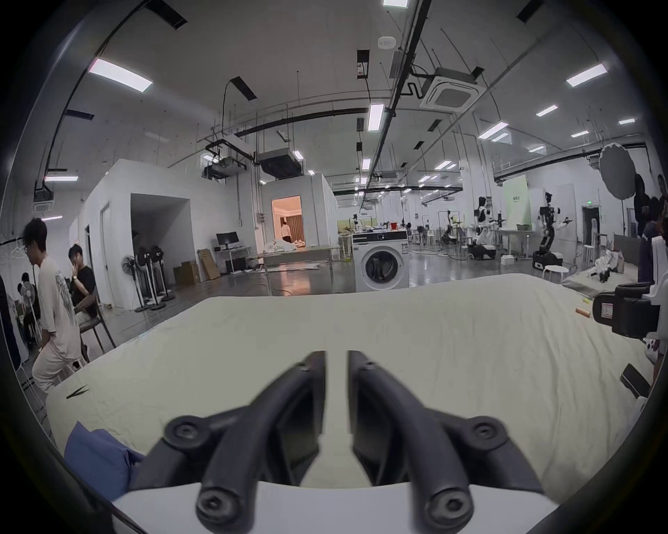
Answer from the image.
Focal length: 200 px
pixel 209,169 distance from viewpoint	4.82 metres
pixel 191,383/pixel 236,209 farther from lens	pixel 236,209
pixel 402,202 range from camera	7.12 metres
depth of pixel 251,115	4.64 metres
pixel 209,169 to pixel 236,209 dist	1.66 metres
camera-to-pixel 262,104 distance	4.31 metres
